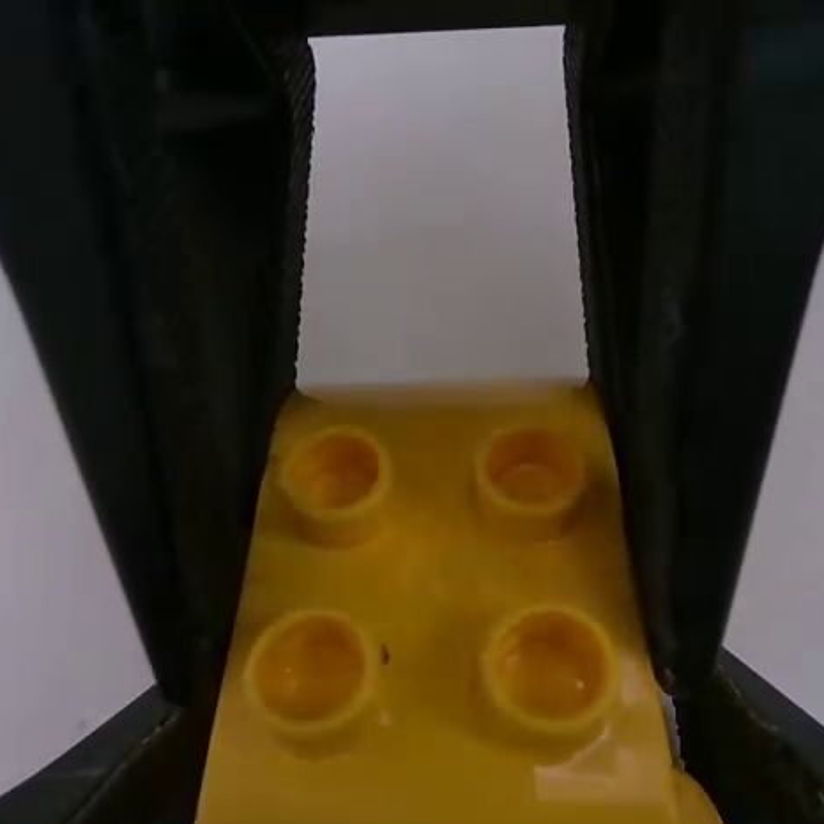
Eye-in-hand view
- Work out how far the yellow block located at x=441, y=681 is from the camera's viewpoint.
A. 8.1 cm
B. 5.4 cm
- B
